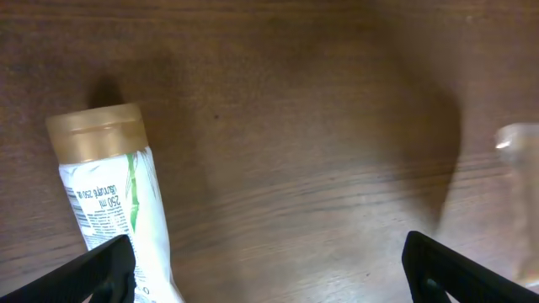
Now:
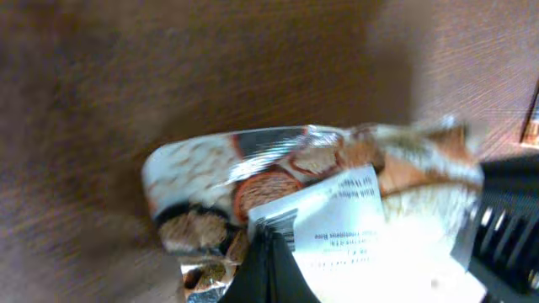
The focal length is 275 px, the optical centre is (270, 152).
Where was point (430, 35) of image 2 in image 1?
[451, 75]
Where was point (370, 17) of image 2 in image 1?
[411, 63]
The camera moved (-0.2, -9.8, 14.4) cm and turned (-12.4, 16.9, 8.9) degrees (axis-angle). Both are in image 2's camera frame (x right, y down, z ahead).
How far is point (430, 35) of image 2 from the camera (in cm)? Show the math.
In image 1: (451, 75)
Lens distortion: small
Corrected for the turn = (451, 75) rotated by (12.4, -16.9, -8.9) degrees = (345, 0)
Shift in x = 345 - 430 = -85 px
Pixels from centre = 345 - 270 = 75 px
Depth = (focal length × move right - pixels from centre × move ahead) / shift = (275 × (-0.2) - 75 × 14.4) / (-85) = (-55 - 1080) / (-85) = -1135 / (-85) = 13.4 cm
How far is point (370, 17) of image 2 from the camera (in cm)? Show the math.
In image 1: (411, 63)
Lens distortion: small
Corrected for the turn = (411, 63) rotated by (12.4, -16.9, -8.9) degrees = (309, -12)
Shift in x = 309 - 370 = -61 px
Pixels from centre = 309 - 270 = 39 px
Depth = (focal length × move right - pixels from centre × move ahead) / shift = (275 × (-0.2) - 39 × 14.4) / (-61) = (-55 - 561.6) / (-61) = -616.6 / (-61) = 10.1 cm
